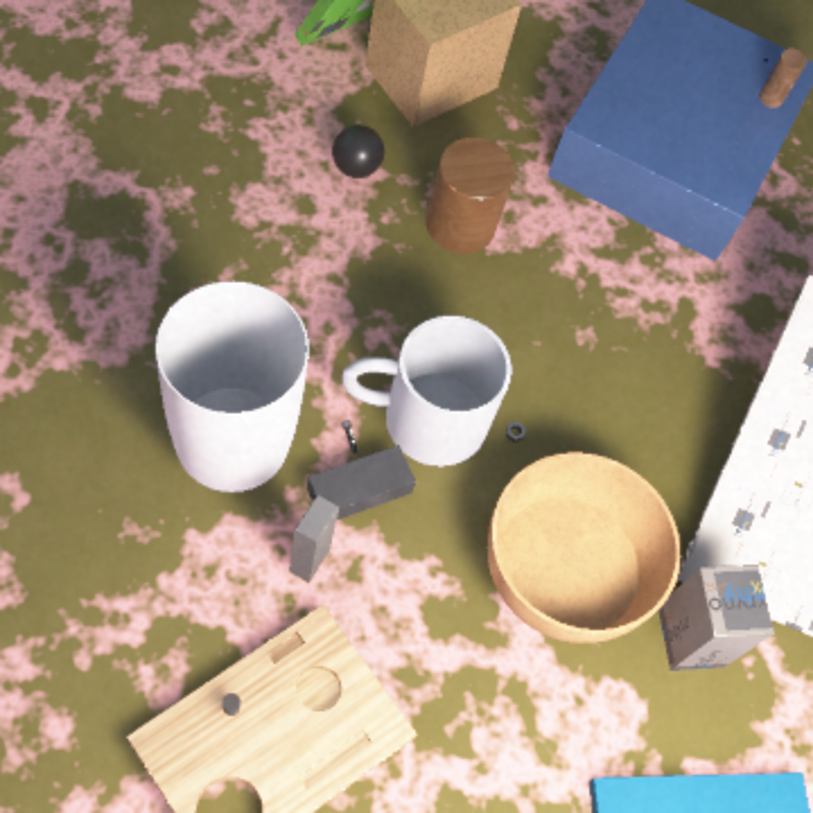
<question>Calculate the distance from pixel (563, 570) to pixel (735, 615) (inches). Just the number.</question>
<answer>5.2</answer>
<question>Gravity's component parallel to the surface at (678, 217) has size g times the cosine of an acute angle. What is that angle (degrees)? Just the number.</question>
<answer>0</answer>
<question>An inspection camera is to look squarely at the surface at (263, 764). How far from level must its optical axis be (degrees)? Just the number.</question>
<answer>90</answer>
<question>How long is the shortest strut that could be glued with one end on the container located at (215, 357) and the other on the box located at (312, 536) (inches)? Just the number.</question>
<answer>1.9</answer>
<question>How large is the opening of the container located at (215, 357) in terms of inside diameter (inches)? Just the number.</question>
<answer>3.7</answer>
